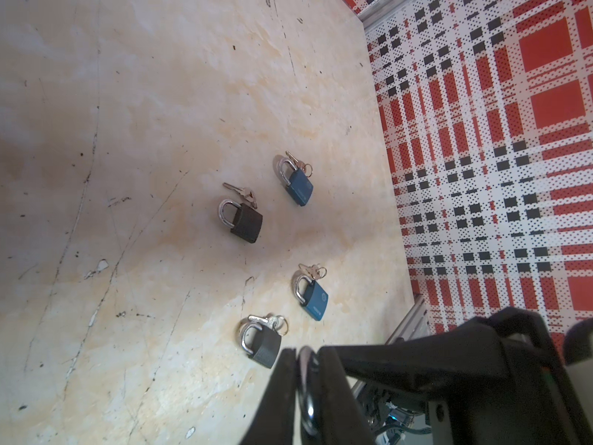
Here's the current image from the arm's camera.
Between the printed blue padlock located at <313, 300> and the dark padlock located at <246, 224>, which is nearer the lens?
The dark padlock
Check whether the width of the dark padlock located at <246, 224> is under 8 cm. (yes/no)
Yes
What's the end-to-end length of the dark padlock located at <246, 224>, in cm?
4.7 cm
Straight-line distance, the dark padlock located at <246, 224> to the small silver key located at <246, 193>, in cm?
3.8 cm
